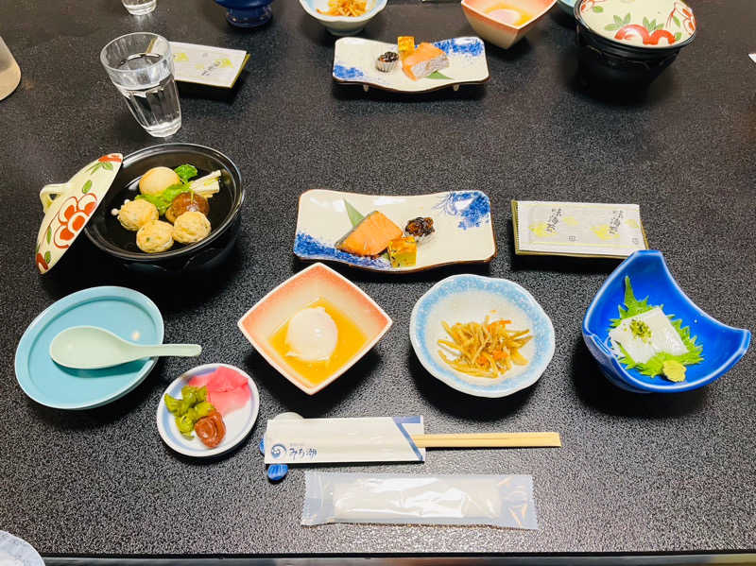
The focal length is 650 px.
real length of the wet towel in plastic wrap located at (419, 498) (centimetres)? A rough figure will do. 18 centimetres
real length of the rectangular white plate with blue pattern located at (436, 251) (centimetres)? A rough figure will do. 19 centimetres
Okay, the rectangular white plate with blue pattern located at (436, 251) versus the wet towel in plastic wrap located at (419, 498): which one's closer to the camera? The wet towel in plastic wrap
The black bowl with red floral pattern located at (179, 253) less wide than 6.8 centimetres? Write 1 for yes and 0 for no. 0
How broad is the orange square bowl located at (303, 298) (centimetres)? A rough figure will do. 12 centimetres
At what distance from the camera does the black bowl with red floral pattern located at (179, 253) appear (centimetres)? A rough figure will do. 55 centimetres
